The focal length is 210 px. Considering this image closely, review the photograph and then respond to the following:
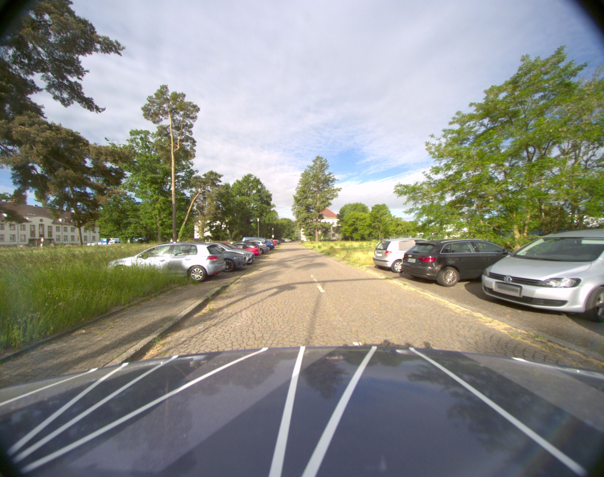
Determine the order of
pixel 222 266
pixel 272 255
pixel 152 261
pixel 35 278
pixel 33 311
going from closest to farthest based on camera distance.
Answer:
pixel 33 311, pixel 35 278, pixel 152 261, pixel 222 266, pixel 272 255

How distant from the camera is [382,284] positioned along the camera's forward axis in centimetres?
775

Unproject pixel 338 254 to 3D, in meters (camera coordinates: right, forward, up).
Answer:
(3.05, 18.60, -1.18)

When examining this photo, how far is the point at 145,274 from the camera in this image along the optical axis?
20.1ft

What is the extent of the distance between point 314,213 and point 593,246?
65976 millimetres

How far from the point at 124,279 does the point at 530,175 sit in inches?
600

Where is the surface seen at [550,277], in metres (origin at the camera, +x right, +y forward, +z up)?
(4.65, 3.99, -0.69)

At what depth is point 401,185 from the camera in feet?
43.3

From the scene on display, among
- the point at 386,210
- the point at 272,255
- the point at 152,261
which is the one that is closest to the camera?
the point at 152,261

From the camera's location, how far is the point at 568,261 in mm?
5073

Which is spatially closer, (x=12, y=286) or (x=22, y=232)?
(x=12, y=286)

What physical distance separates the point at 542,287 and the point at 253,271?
1061cm

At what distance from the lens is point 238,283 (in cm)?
843

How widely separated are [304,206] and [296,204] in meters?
3.20

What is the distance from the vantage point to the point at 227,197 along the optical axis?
65.0 m

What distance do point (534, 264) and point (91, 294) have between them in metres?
9.43

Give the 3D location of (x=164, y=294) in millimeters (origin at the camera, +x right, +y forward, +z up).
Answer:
(-3907, 5971, -1502)

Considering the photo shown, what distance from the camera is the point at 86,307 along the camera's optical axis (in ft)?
13.4

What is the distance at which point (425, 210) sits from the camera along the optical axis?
11488 mm

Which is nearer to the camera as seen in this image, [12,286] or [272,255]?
[12,286]

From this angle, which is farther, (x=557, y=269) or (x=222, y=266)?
(x=222, y=266)

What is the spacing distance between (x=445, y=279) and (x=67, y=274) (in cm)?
959

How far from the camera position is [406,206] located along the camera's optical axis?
1293 centimetres
